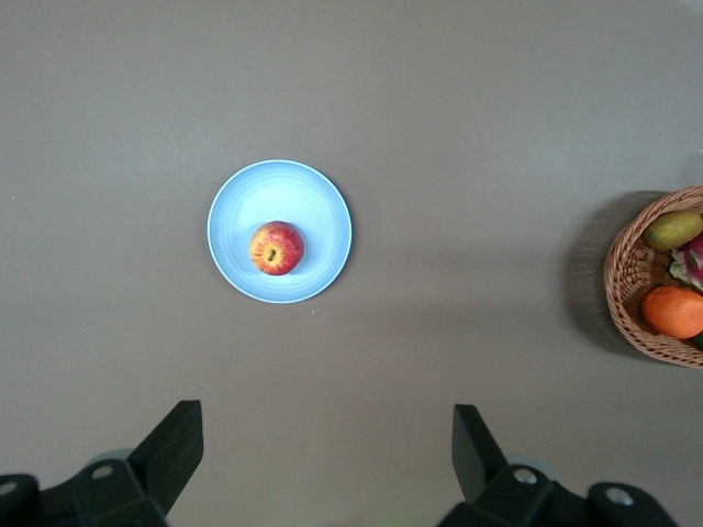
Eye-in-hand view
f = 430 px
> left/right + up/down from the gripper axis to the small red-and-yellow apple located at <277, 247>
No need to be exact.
Left by 9 centimeters; up by 5 centimeters
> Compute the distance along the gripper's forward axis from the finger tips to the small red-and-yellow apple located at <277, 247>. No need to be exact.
40 centimeters
